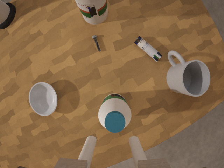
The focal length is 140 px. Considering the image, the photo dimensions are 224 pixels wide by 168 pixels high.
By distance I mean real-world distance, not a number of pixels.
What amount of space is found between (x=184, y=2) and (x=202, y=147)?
119.6cm

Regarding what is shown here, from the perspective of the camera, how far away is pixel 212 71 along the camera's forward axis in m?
0.316

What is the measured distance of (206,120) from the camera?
93.7cm

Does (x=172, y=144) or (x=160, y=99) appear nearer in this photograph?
(x=160, y=99)

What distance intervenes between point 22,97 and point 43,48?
0.150 m

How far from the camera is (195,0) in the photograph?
309 millimetres

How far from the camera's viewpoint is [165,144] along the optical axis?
94.9cm

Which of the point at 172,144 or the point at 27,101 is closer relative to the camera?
the point at 27,101

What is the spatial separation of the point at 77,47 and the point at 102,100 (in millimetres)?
141

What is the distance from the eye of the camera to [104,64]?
1.052 feet

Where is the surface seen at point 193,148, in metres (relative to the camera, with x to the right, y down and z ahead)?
(0.701, 0.560, 0.947)

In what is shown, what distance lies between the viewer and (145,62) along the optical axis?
0.319 metres

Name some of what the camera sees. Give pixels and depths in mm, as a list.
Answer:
- battery [148, 48]: 297 mm
- bowl [43, 98]: 322 mm
- mug [191, 76]: 314 mm
- bolt [96, 42]: 312 mm
- bottle [114, 115]: 189 mm

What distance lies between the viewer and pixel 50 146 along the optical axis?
1.086 ft

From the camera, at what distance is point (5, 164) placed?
33.9cm

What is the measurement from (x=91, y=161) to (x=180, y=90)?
0.289 meters

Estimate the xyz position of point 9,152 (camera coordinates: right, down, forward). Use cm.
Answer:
(-35.5, 23.7, 33.6)
